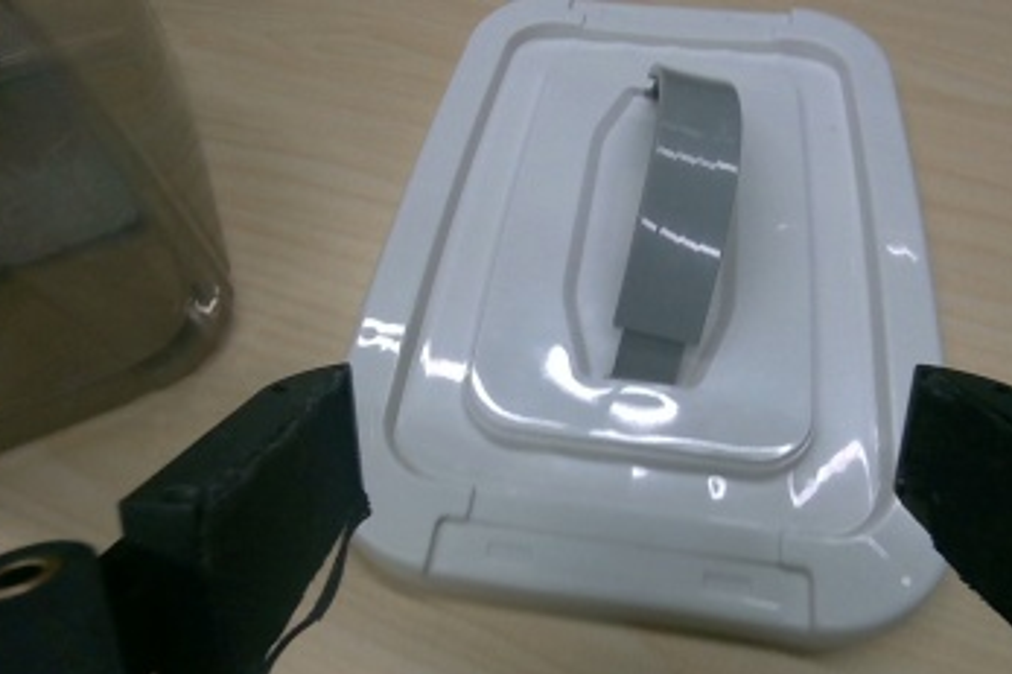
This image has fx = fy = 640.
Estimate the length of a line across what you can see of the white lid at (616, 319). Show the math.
Physical span ≈ 17.3 cm
Edge pixels: (365, 308), (936, 334)
Apparent span = √((936 - 365)² + (334 - 308)²) = 572 px
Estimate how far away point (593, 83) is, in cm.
26.1
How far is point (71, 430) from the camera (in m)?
0.188
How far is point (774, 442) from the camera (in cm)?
16.9
